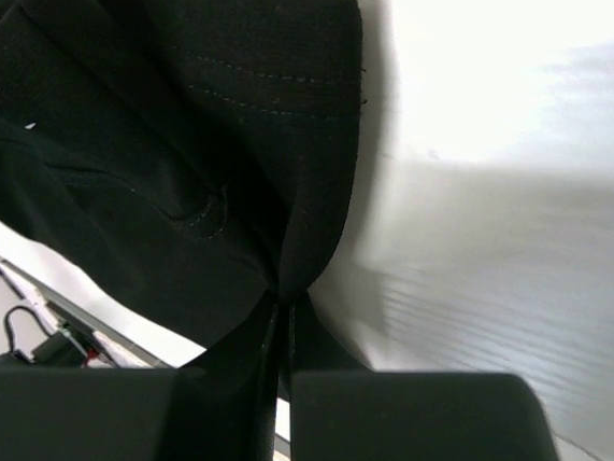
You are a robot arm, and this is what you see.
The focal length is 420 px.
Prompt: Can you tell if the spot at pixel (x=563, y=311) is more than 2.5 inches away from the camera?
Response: Yes

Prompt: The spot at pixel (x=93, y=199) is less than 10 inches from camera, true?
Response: Yes

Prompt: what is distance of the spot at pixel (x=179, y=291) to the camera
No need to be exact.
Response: 8 inches

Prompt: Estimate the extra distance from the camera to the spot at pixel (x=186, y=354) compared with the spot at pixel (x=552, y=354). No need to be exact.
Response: 9 inches

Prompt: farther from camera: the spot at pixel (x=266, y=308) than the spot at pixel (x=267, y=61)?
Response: Yes

